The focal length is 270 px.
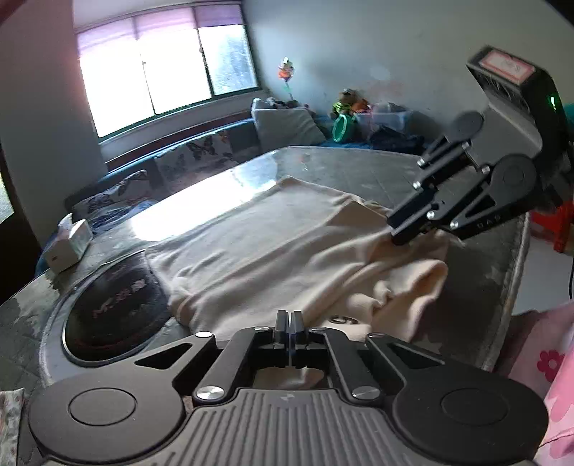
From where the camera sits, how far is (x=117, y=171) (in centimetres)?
156.2

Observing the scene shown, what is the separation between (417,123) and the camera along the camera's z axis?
5.762 ft

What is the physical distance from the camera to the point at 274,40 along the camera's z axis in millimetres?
2278

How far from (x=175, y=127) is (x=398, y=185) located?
2622 mm

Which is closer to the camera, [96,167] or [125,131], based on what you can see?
[96,167]

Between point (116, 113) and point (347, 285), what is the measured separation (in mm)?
2879

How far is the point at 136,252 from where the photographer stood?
389mm

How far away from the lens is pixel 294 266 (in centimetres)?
24.3

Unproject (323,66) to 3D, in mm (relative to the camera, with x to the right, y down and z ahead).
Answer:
(331, -1776, 2091)

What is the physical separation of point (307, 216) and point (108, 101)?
2.784 meters

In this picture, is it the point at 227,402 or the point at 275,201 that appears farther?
the point at 275,201

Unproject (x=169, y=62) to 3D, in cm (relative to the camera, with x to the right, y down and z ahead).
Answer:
(-128.0, -202.5, 210.0)

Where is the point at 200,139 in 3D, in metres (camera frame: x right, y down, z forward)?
(-0.664, -0.838, 1.804)

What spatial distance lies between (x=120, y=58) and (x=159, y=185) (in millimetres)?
1694

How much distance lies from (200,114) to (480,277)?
2917 mm

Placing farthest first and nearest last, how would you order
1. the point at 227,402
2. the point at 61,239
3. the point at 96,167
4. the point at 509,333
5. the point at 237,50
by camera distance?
the point at 237,50 > the point at 96,167 > the point at 61,239 > the point at 509,333 > the point at 227,402

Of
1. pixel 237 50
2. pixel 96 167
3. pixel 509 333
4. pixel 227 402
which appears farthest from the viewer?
pixel 237 50

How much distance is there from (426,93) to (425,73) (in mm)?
165

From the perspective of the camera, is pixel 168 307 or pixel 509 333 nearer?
pixel 509 333

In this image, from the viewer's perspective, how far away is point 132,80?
1.942m

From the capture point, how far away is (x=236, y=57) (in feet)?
8.339

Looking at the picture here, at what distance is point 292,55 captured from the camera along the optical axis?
88.47 inches

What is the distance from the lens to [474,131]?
0.178 meters
